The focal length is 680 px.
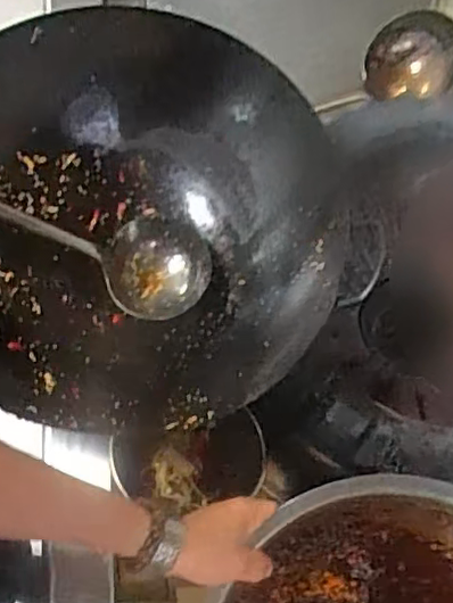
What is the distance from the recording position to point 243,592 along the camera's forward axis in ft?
2.146

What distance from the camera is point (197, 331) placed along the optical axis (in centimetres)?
77.7

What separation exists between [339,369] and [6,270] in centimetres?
38.4

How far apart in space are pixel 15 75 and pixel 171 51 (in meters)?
0.172

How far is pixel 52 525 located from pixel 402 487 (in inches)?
12.67

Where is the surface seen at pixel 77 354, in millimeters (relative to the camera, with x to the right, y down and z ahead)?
(-166, 61, 744)

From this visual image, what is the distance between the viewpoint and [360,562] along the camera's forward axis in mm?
686

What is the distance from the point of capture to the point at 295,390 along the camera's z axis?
2.399 ft

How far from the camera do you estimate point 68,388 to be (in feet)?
2.299

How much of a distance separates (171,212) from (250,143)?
0.372ft

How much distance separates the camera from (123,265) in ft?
2.657

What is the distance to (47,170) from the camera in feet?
2.689

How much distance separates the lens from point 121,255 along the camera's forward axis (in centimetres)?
81.0

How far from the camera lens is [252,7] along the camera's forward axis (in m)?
1.182

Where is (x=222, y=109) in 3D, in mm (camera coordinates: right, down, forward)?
(-11, -199, 815)

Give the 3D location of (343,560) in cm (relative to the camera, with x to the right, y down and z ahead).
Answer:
(11.9, 26.8, 68.4)
